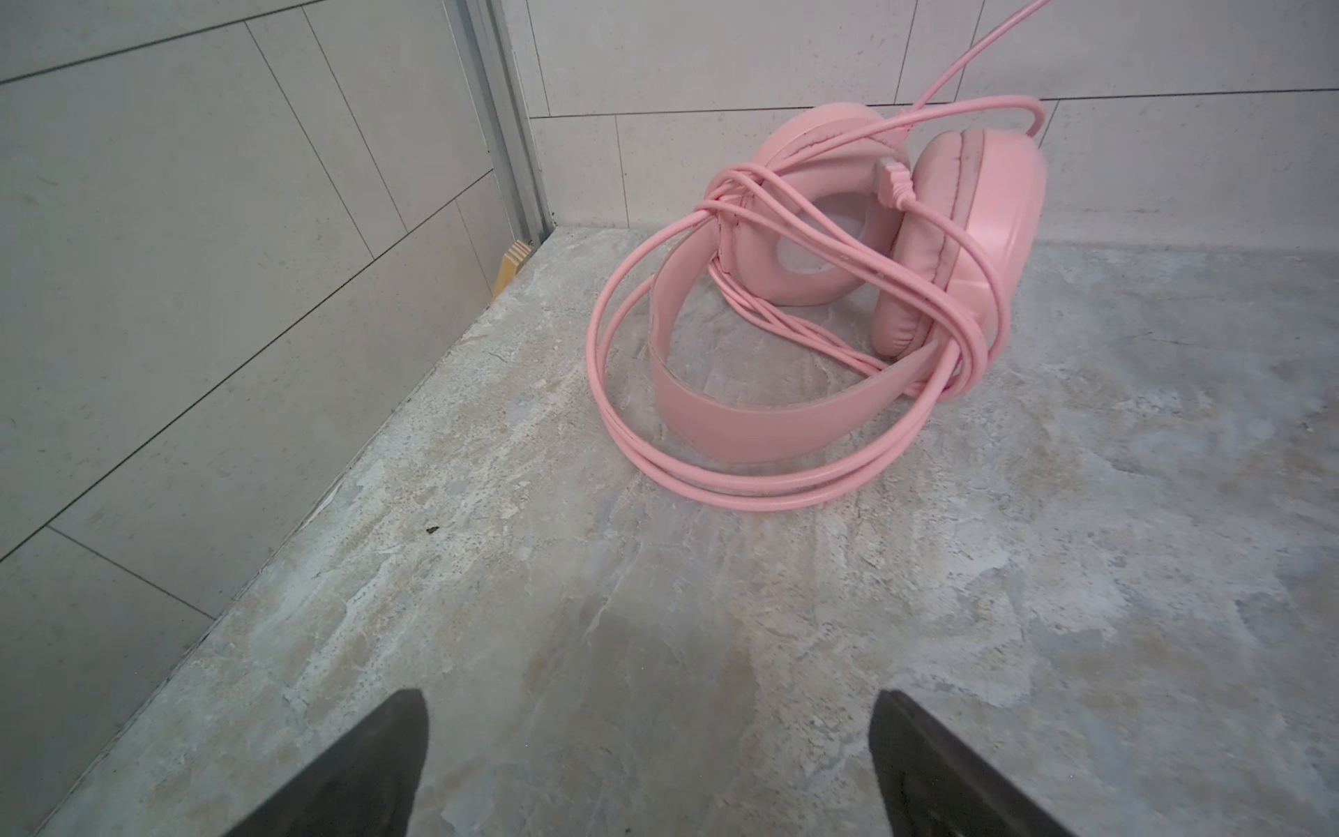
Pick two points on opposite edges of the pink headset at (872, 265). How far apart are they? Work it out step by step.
Physical span: about 15.7 cm
Opposite edges: (762, 145), (978, 381)
Span in pixels = sqrt((978 - 762)^2 + (381 - 145)^2) = 320 px
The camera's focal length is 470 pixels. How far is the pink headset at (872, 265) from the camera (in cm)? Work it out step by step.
Distance = focal length * physical span / span in pixels = 470 * 15.7 / 320 = 23.1 cm
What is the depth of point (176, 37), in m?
0.220
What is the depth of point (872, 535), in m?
0.198
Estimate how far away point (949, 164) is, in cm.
19.7
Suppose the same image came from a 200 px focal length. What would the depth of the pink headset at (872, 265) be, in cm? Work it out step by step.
Distance = focal length * physical span / span in pixels = 200 * 15.7 / 320 = 9.8 cm
